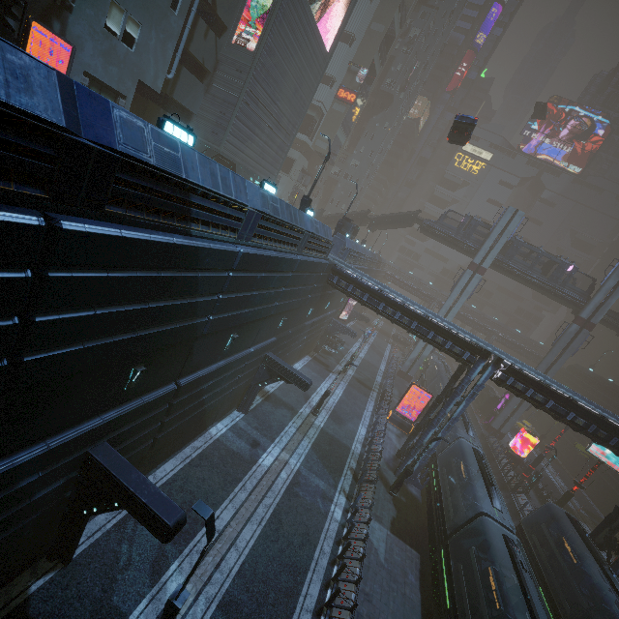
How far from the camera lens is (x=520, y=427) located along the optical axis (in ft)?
161

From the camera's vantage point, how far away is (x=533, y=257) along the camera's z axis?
4456 cm

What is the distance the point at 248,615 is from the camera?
11797 millimetres

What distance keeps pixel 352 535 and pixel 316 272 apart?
15.7 meters

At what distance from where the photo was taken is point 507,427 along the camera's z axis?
42344mm

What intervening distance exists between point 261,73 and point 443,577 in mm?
33254

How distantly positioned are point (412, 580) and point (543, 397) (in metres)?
13.7

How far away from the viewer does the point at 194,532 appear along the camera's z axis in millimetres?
13500

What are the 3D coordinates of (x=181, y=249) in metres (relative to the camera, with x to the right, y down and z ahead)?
(-3.38, -1.59, 8.16)

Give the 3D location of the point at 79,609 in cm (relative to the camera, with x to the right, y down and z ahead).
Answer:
(-730, 954, 984)

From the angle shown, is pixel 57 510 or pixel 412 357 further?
pixel 412 357

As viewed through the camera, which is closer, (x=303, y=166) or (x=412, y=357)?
(x=412, y=357)

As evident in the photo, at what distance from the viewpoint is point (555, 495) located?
116 ft

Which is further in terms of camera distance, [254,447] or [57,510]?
[254,447]

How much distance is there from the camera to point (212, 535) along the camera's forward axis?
8.68 m

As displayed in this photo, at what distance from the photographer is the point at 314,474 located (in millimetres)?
20094

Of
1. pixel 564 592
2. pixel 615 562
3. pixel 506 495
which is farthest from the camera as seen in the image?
pixel 506 495

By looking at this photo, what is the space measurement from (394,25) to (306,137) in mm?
22231

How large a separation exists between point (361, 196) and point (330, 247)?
5715 cm

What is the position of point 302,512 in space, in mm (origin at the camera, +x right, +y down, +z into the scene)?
(-400, 11181, 17078)

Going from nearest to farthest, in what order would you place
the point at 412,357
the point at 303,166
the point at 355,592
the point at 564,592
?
1. the point at 355,592
2. the point at 564,592
3. the point at 412,357
4. the point at 303,166

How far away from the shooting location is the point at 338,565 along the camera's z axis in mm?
15273

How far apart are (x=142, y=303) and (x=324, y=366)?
29828mm
